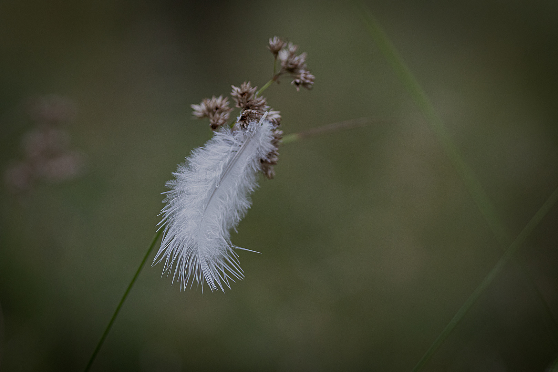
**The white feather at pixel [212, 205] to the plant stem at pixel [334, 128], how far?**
2.9 centimeters.

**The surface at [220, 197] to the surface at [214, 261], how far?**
1.3 centimeters.

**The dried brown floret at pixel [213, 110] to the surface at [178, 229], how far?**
2.3 centimeters.

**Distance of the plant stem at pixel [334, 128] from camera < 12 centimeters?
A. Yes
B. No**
A. Yes

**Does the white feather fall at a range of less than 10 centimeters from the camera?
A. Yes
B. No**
A. Yes

